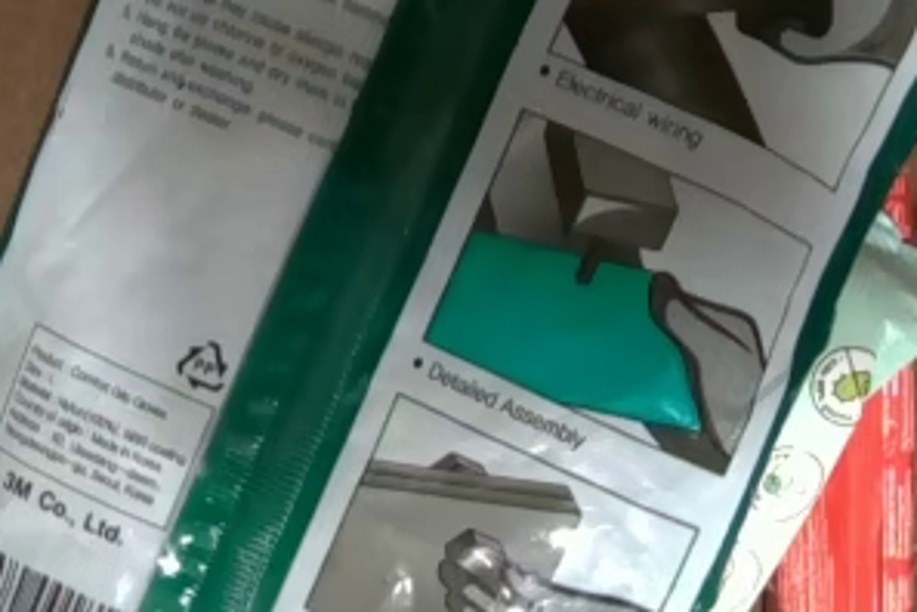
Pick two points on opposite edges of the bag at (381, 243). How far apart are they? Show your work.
True size ≈ 12.6 cm
Endpoints: (63, 93), (773, 428)
Size in pixels = √((773 - 63)² + (428 - 93)²) = 785 px
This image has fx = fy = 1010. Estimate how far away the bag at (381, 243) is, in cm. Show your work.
Distance from the camera = focal length × true size / size in pixels = 1010 × 12.6 / 785 = 16.2 cm
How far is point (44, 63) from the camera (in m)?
0.175
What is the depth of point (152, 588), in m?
0.158
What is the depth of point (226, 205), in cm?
15.5
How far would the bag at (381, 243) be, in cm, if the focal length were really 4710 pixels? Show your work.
Distance from the camera = focal length × true size / size in pixels = 4710 × 12.6 / 785 = 75.6 cm
